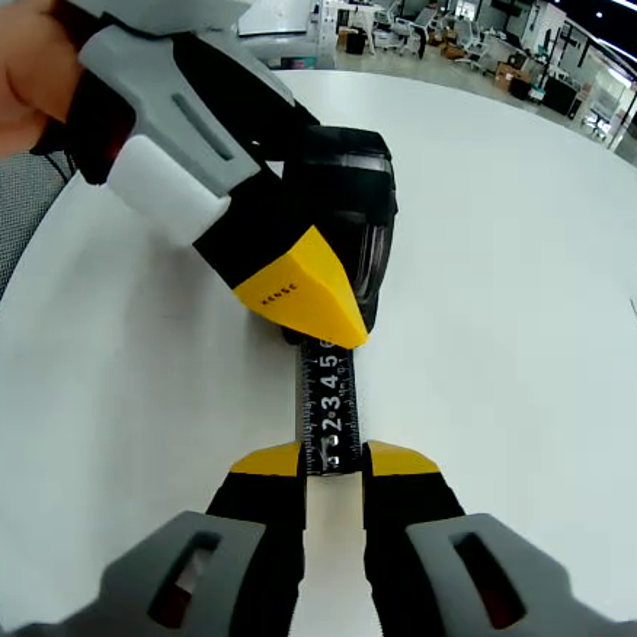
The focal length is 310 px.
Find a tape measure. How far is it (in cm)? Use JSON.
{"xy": [326, 364], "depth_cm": 13.1}
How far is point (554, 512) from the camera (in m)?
0.105
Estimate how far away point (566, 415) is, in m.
0.137
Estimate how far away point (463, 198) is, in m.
0.231
